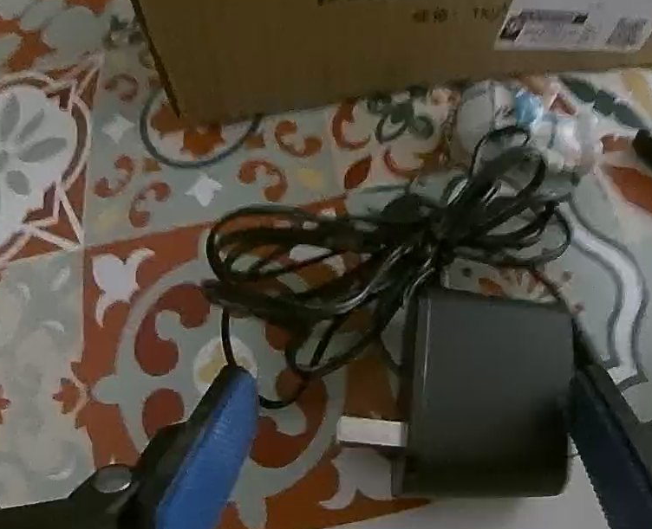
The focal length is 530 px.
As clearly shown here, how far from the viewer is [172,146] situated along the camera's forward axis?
189 millimetres

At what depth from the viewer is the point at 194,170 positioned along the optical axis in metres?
0.18

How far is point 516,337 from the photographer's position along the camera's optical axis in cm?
12.3

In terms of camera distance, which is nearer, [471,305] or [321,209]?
[471,305]

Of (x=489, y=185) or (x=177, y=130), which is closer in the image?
(x=489, y=185)

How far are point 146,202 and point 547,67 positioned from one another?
16.2cm

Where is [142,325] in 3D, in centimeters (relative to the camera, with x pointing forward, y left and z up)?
(16.0, 5.8, -1.9)

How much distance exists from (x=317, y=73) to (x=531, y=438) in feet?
0.43

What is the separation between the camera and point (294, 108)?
190mm

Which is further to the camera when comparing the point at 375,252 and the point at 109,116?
the point at 109,116

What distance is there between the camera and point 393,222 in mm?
160

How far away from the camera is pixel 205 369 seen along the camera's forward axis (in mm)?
154

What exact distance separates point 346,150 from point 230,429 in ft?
0.37

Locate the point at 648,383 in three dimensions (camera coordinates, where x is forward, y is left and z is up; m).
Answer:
(0.143, -0.099, -0.039)

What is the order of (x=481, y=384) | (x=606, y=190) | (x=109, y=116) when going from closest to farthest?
(x=481, y=384) < (x=606, y=190) < (x=109, y=116)

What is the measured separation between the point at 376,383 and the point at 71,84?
0.18 meters

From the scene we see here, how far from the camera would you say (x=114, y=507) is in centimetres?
7.1

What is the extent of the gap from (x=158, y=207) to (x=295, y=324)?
0.213 feet

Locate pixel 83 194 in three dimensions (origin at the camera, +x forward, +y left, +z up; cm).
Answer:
(18.2, 9.1, 2.4)

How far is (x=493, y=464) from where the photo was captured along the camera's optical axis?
4.45 inches

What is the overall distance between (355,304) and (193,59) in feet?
0.30

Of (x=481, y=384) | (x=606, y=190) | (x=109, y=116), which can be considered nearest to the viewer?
(x=481, y=384)

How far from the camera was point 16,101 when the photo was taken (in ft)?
0.68
